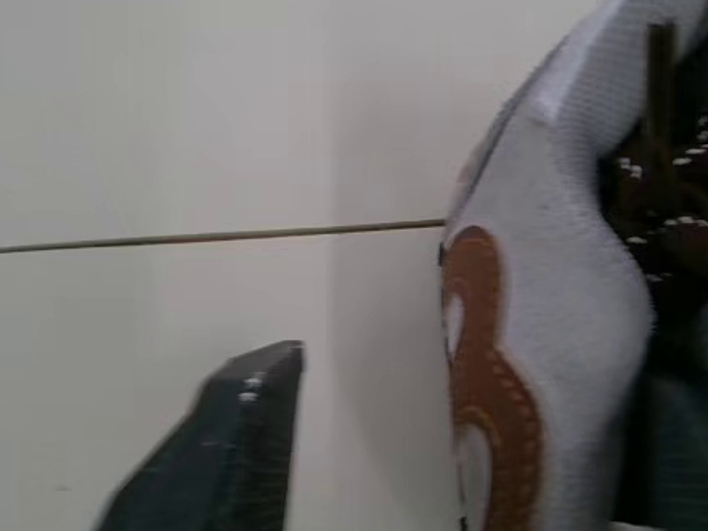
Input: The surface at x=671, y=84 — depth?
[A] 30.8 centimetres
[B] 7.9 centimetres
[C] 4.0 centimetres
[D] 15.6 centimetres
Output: B
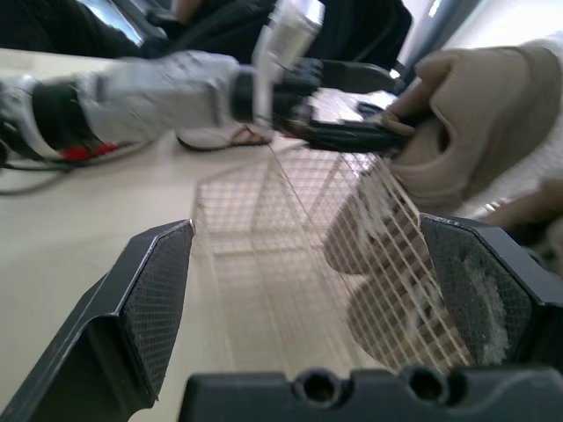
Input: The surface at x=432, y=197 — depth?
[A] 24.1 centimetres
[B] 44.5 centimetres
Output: A
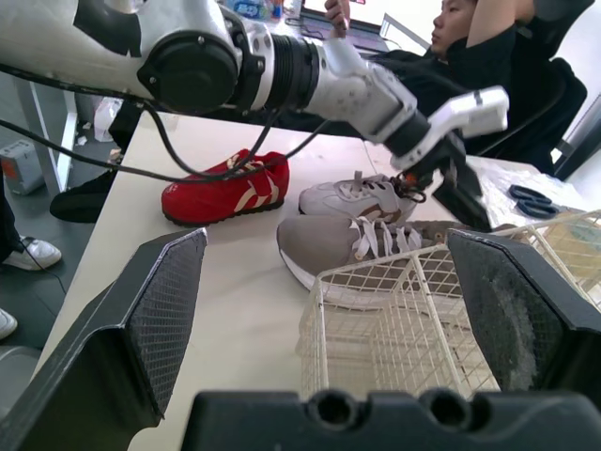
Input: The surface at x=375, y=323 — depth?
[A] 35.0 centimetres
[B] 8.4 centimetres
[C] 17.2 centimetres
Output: A
